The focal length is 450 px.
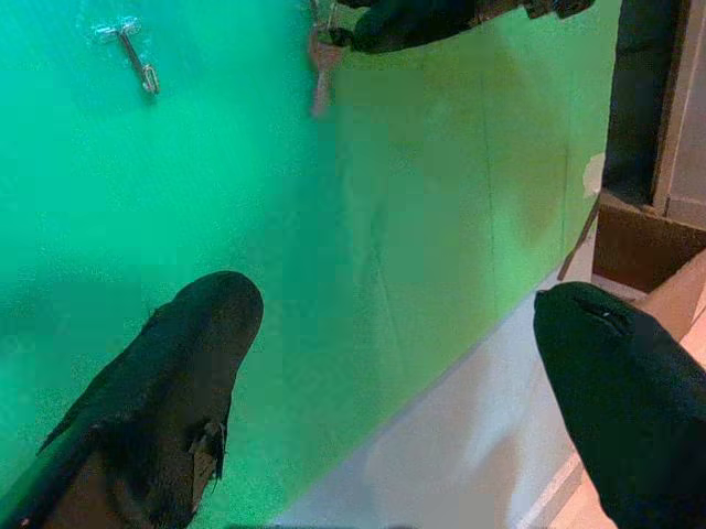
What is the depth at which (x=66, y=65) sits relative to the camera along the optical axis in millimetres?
151

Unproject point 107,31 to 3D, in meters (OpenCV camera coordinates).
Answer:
(-0.086, -0.080, 0.155)

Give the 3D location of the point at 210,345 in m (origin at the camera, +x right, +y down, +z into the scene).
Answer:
(-0.024, 0.013, 0.073)

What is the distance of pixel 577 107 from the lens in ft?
1.328

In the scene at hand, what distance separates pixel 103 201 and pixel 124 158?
0.060ft

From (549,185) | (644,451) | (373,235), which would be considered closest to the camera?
(644,451)

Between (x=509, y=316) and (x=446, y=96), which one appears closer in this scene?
(x=446, y=96)

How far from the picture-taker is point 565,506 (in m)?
0.762

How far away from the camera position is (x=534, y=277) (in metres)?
0.446

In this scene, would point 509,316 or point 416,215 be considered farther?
point 509,316

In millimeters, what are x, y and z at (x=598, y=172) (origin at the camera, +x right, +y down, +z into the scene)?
(256, -97, 474)

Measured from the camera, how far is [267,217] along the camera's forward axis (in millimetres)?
225

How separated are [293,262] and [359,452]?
18.3 cm

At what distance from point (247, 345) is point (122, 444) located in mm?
41

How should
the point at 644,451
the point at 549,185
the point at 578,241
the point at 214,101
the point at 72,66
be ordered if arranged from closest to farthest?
the point at 644,451 < the point at 72,66 < the point at 214,101 < the point at 549,185 < the point at 578,241

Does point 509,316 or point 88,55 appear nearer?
point 88,55

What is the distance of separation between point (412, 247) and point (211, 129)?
0.158 meters

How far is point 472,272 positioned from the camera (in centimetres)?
36.7

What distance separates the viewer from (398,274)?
0.305m

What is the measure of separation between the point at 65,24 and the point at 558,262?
0.461 metres

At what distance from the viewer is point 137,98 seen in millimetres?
168

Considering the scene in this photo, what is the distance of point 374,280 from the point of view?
11.46 inches
